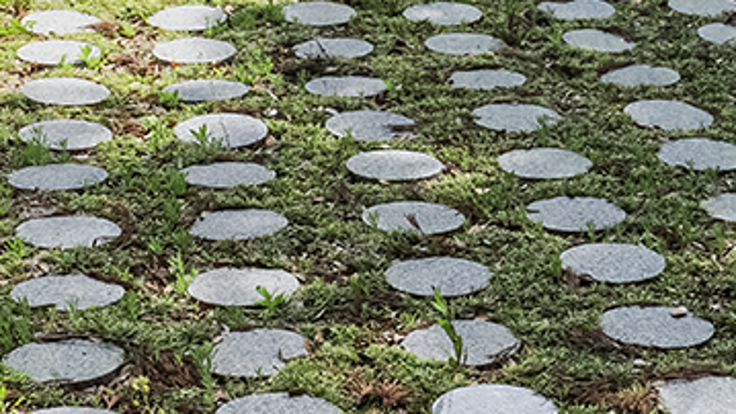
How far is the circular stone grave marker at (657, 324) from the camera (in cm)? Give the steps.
Edge pixels: (600, 326), (713, 328)
Actual size across the line of sight ≈ 25.4 cm
Size in the image = √((713 - 600)² + (328 - 326)²) = 113 px
Focal length ≈ 1750 px
Distance = focal length · actual size / size in the image = 1750 · 25.4 / 113 = 393.4 cm
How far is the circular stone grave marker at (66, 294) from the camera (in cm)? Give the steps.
Edge pixels: (10, 294), (124, 290)
Actual size across the line of sight ≈ 26.8 cm
Size in the image = √((124 - 10)² + (294 - 290)²) = 114 px
Distance = focal length · actual size / size in the image = 1750 · 26.8 / 114 = 411.4 cm
